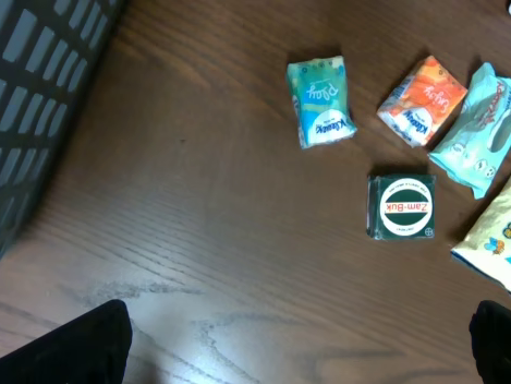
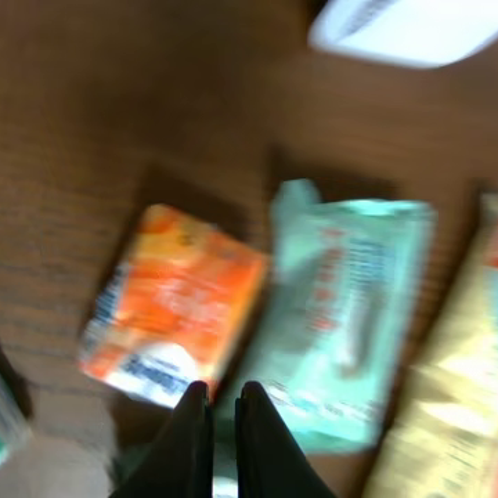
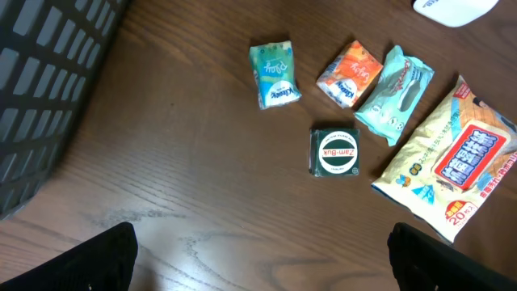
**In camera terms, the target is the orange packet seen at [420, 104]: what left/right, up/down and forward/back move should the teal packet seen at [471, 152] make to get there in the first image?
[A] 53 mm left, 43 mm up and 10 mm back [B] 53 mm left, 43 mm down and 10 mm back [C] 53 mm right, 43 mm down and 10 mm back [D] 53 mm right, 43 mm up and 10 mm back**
A

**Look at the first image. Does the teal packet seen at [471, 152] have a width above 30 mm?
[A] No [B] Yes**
B

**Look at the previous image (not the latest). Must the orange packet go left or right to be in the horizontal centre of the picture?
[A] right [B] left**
A

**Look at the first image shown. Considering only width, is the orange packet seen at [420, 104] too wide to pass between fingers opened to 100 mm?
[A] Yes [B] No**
B

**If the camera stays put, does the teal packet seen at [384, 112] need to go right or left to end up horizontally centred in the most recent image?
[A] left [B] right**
A

